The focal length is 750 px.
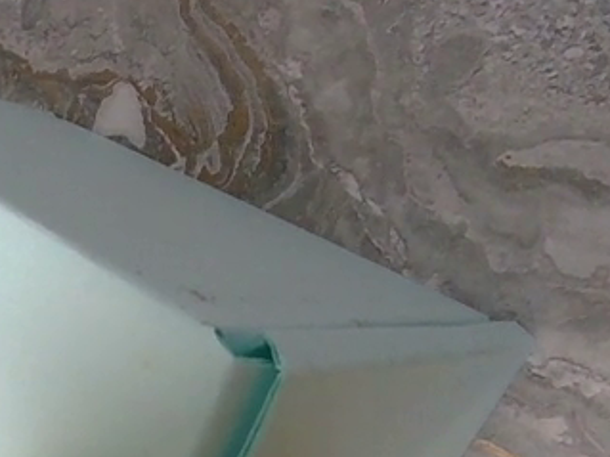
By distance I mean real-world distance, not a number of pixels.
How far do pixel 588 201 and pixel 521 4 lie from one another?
0.142ft

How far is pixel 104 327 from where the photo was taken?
8.0 centimetres

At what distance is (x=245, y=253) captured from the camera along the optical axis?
0.397 feet

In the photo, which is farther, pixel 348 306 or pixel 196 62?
pixel 196 62

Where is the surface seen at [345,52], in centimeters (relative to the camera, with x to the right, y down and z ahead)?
(0.9, -4.2, 18.3)

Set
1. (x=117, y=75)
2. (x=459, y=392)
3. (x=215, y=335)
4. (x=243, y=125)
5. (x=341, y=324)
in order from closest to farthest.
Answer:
(x=215, y=335)
(x=341, y=324)
(x=459, y=392)
(x=243, y=125)
(x=117, y=75)

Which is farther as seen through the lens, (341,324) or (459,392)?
(459,392)

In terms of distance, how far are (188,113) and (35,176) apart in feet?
0.304

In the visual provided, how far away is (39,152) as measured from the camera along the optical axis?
0.145 meters

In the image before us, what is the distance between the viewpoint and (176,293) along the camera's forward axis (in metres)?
0.081

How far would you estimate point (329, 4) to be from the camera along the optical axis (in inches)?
7.32

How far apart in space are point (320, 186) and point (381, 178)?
0.051 feet

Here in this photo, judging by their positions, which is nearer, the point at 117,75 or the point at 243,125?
the point at 243,125

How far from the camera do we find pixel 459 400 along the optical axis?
0.438ft

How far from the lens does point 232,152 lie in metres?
0.197

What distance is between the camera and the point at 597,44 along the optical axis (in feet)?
0.517

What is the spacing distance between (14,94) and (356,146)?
0.126 metres

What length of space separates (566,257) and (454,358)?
51mm

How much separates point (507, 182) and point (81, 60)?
133mm

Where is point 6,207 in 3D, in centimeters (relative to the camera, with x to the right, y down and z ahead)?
(-3.8, -0.3, 9.1)

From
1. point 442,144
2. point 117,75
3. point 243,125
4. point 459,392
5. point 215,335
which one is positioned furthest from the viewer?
point 117,75

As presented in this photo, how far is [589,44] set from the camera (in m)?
0.158

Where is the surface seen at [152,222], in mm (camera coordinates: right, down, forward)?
(-24, -1, 117)
